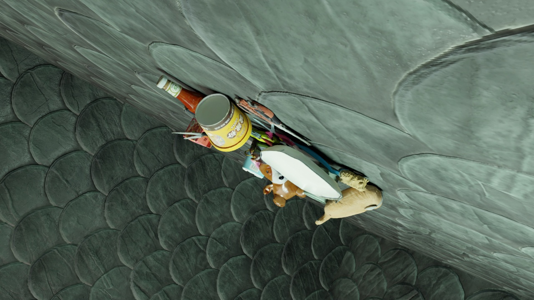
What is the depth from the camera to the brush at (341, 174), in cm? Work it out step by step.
Edges: (295, 144), (368, 182)
Physical size across the view ≈ 22.6 cm
Apparent size = √((368 - 295)² + (182 - 144)²) = 82 px
Focal length ≈ 380 px
Depth = focal length × physical size / apparent size = 380 × 22.6 / 82 = 104.7 cm
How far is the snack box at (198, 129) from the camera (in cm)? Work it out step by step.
Edges: (185, 131), (211, 144)
Physical size across the view ≈ 9.7 cm
Apparent size = √((211 - 185)² + (144 - 131)²) = 29 px
Depth = focal length × physical size / apparent size = 380 × 9.7 / 29 = 127.1 cm
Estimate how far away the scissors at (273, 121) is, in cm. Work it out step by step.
Edges: (235, 102), (311, 144)
Physical size across the view ≈ 20.4 cm
Apparent size = √((311 - 235)² + (144 - 102)²) = 87 px
Depth = focal length × physical size / apparent size = 380 × 20.4 / 87 = 89.1 cm
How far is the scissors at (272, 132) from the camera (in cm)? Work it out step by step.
Edges: (253, 129), (295, 144)
Physical size across the view ≈ 11.8 cm
Apparent size = √((295 - 253)² + (144 - 129)²) = 45 px
Depth = focal length × physical size / apparent size = 380 × 11.8 / 45 = 99.6 cm
